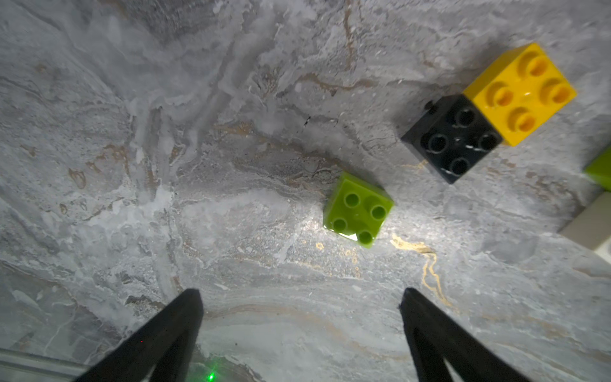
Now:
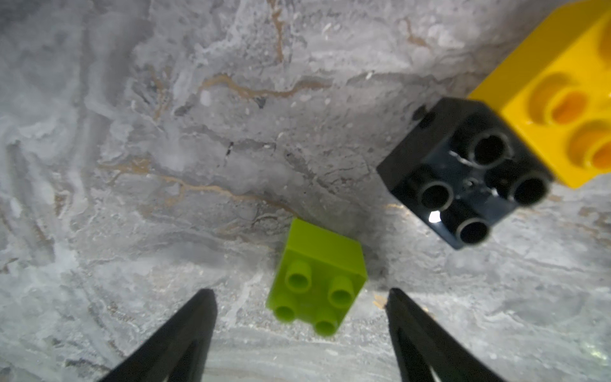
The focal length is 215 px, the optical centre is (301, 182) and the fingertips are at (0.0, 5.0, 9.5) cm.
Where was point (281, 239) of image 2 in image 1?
[331, 187]
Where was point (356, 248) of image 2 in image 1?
[385, 192]
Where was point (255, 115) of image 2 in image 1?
[327, 100]
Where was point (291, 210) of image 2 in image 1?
[342, 166]
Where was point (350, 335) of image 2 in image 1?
[372, 271]
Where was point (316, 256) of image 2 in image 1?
[363, 187]
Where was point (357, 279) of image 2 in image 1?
[387, 203]
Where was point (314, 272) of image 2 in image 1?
[363, 194]
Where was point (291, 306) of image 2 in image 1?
[344, 219]
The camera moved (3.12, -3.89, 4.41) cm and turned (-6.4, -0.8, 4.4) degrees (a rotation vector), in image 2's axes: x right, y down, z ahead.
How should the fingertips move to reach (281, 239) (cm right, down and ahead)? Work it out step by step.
Same point in image 1: (331, 187)
Lens distortion: small
With the camera's turn undone = (331, 187) rotated by (6.4, 0.8, -4.4) degrees = (334, 160)
Disparity in y = 160 - 239 = -79 px
Pixels from centre = 160 - 182 = -22 px
Depth = (focal length * move down - pixels from centre * move ahead) / disparity = (215 * (-3.89) - (-22) * 4.41) / (-79) = (-836.35 - (-97.02)) / (-79) = -739.33 / (-79) = 9.4 cm
Right of the camera: about -0.9 cm
Down from the camera: about 2.3 cm
Offset = (right, down, depth) - fingertips = (-0.9, 2.3, 9.4) - (0.0, 5.0, 9.5) = (-0.9, -2.7, -0.1) cm
Between the fingers? no
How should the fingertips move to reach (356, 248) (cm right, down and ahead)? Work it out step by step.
Same point in image 1: (385, 192)
Lens distortion: small
With the camera's turn undone = (385, 192) rotated by (6.4, 0.8, -4.4) degrees = (388, 161)
Disparity in y = 161 - 248 = -87 px
Pixels from centre = 161 - 182 = -21 px
Depth = (focal length * move down - pixels from centre * move ahead) / disparity = (215 * (-3.89) - (-21) * 4.41) / (-87) = (-836.35 - (-92.61)) / (-87) = -743.74 / (-87) = 8.5 cm
Right of the camera = (x - centre x) * depth / focal length = (356 - 301) * 8.5 / 215 = 2.2 cm
Down from the camera = (y - centre y) * depth / focal length = (248 - 182) * 8.5 / 215 = 2.6 cm
Offset = (right, down, depth) - fingertips = (2.2, 2.6, 8.5) - (0.0, 5.0, 9.5) = (2.2, -2.4, -1.0) cm
Between the fingers? no
